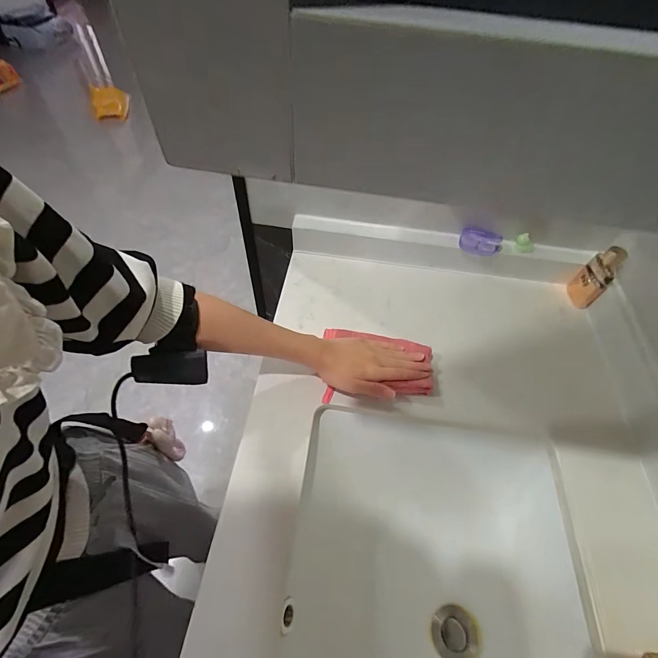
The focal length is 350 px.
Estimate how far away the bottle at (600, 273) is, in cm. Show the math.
Endpoints: (571, 302), (626, 250)
Actual size ≈ 11.8 cm
Apparent size = √((626 − 571)² + (302 − 250)²) = 76 px
Distance from the camera = focal length × actual size / apparent size = 350 × 11.8 / 76 = 54.3 cm
